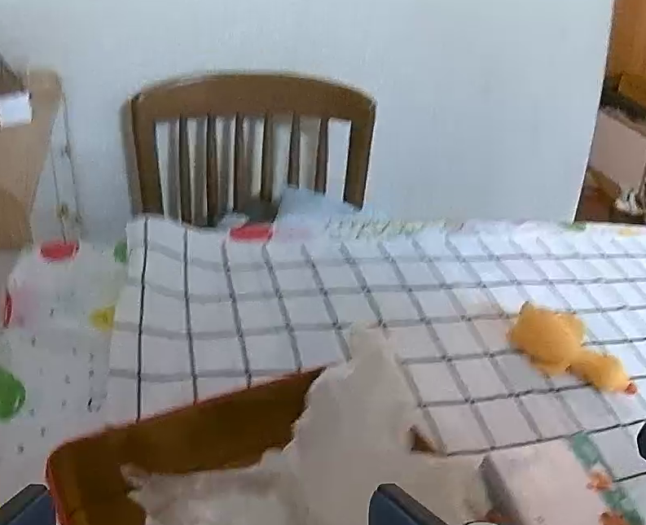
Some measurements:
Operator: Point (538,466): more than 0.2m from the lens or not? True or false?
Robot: True.
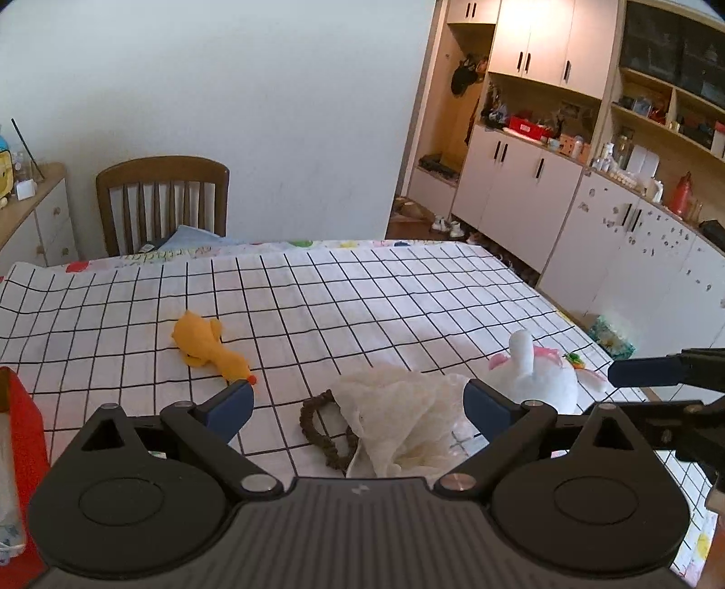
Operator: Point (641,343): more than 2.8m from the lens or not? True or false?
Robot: False.
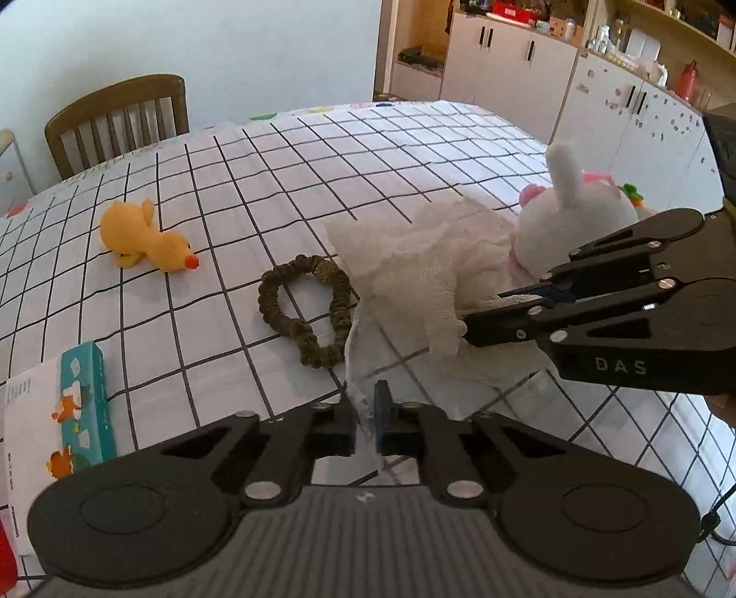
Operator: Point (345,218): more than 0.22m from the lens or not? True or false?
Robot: True.
